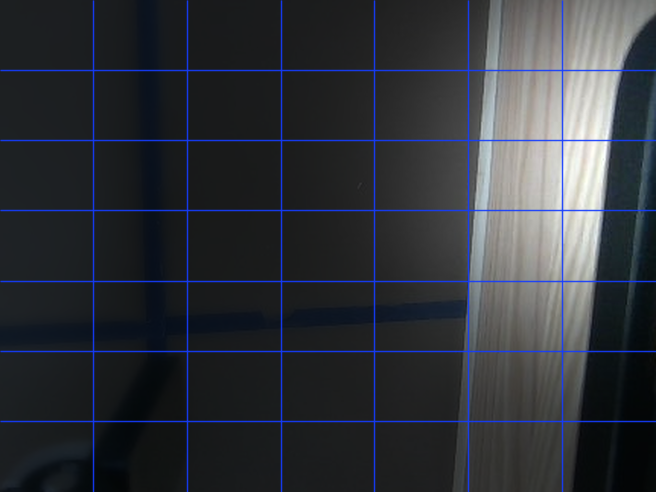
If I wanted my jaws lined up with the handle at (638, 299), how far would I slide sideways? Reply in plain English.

3.9 cm to the right.

